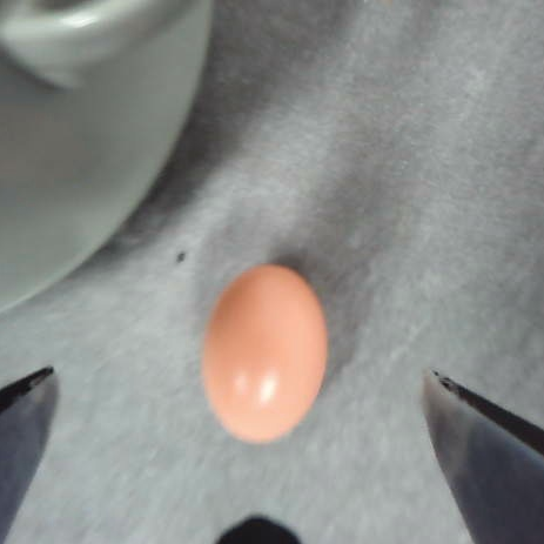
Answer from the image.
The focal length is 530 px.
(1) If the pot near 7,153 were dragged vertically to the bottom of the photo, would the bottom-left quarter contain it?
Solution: yes
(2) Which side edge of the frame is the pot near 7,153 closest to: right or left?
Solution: left
